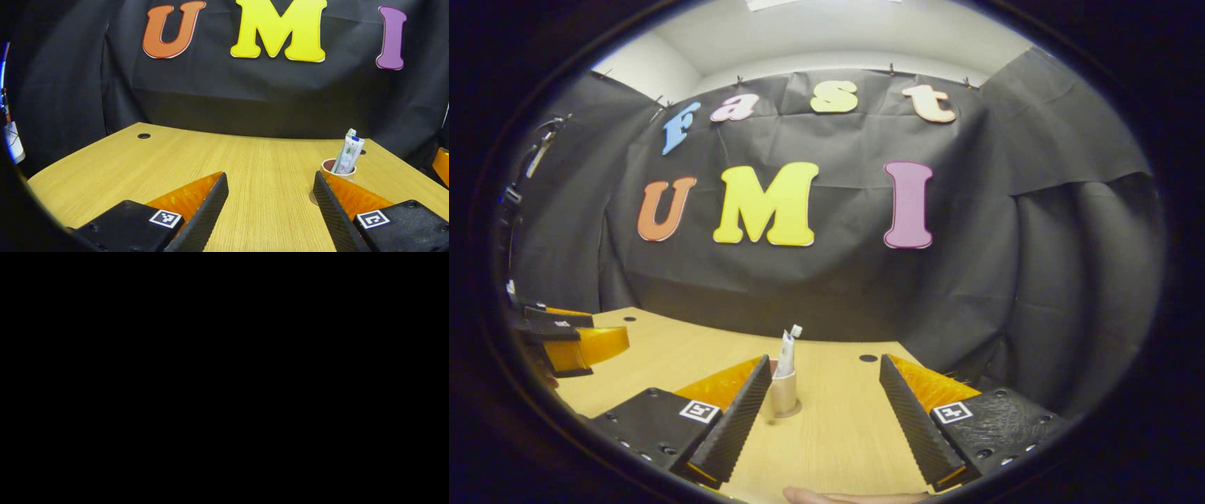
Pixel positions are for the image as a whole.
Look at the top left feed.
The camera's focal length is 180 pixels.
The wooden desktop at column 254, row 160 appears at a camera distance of 55cm.
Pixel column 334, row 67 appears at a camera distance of 54cm.
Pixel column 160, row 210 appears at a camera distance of 9cm.
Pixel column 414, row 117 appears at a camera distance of 46cm.
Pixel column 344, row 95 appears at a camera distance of 57cm.
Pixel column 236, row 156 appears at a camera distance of 58cm.
